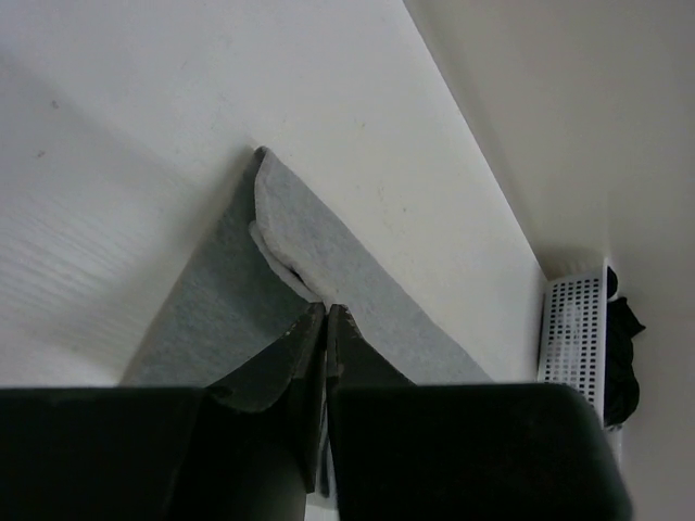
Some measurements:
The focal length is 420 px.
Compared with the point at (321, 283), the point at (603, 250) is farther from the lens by 432 mm.
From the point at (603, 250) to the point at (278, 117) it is 673 mm.
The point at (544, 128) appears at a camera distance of 557 mm.
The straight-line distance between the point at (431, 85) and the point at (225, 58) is 288 mm.
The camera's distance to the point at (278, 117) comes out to 292 mm.
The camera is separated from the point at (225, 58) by 260 mm.
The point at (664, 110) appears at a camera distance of 481 mm.
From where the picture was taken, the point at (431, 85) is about 476 mm away.
